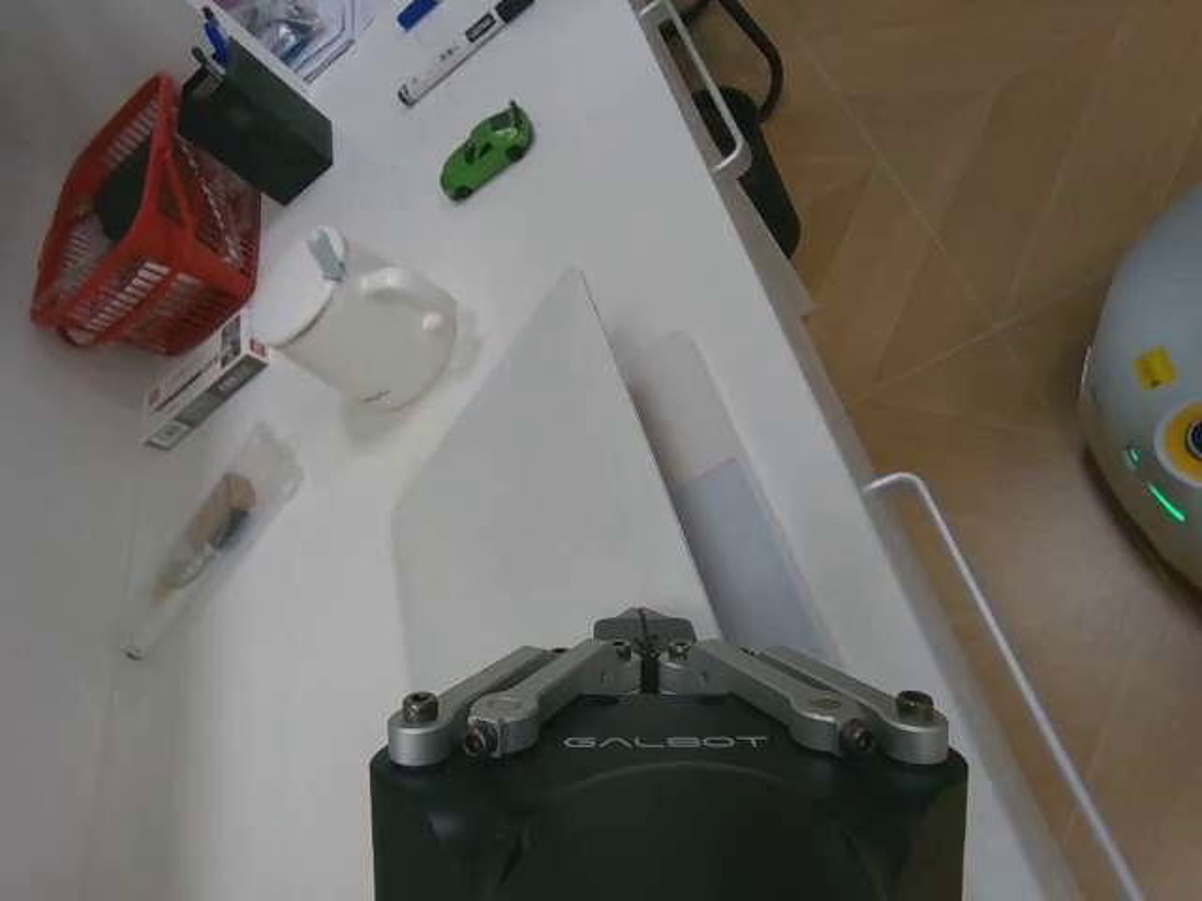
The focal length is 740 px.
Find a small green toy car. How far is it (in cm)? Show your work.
Position in the image: (498, 141)
Edge pixels: (439, 185), (529, 120)
Apparent size = √((529 - 439)² + (185 - 120)²) = 111 px
Real size ≈ 8.3 cm
Distance from the camera = focal length · real size / apparent size = 740 · 8.3 / 111 = 55.3 cm
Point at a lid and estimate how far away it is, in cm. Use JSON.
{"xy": [293, 291], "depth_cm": 44.2}
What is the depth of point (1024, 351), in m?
1.10
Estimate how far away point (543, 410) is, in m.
0.38
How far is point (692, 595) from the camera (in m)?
0.28
